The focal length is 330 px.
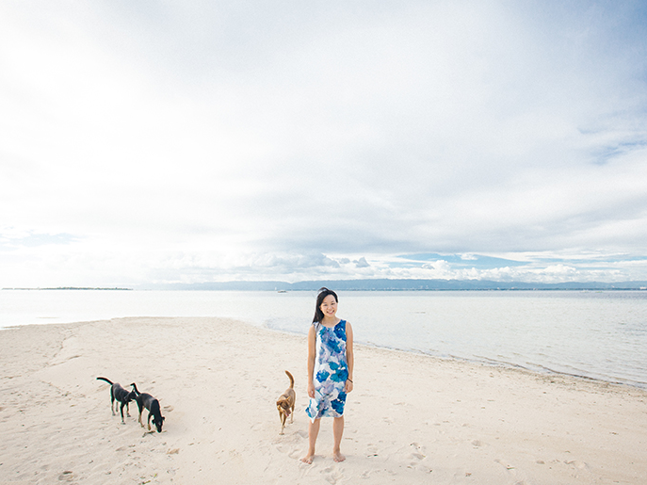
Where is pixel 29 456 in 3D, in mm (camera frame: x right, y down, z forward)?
(-4959, 3673, 5698)

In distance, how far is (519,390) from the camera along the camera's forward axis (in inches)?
415

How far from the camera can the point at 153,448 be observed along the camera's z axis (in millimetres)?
5968

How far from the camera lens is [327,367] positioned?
5170mm

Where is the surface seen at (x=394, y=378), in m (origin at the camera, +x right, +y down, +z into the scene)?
(2.52, 4.90, 11.50)

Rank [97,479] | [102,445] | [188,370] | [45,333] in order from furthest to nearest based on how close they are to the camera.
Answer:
[45,333], [188,370], [102,445], [97,479]

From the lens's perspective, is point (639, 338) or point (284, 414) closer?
point (284, 414)

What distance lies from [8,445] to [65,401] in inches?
105

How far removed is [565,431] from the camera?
6.85 metres

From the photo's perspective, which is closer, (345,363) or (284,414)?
(345,363)

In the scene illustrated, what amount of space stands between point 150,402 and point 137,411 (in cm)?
182

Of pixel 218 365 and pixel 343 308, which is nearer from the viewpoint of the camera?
pixel 218 365

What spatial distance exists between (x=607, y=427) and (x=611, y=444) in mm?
1272

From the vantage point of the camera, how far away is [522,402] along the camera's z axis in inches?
358

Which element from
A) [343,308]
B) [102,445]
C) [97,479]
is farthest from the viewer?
[343,308]

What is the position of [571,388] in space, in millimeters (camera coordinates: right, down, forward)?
(8613, 5166, 11035)

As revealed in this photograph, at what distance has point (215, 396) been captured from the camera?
897 cm

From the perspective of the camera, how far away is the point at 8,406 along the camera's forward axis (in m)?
8.13

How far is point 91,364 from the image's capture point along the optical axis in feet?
41.1

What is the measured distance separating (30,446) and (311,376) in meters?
5.38

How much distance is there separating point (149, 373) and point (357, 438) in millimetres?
8419

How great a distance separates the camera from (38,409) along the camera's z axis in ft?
26.2

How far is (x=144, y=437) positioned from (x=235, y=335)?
1650 cm
